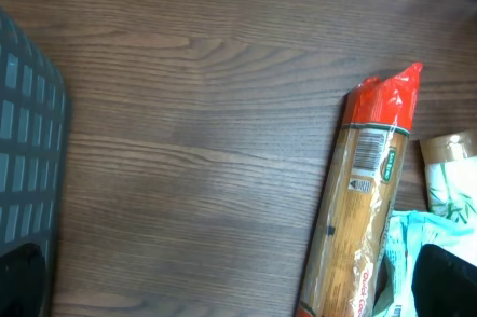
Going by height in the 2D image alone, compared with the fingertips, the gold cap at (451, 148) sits higher.
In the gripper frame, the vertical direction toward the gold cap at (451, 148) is down.
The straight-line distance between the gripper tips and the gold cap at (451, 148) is 13 inches.
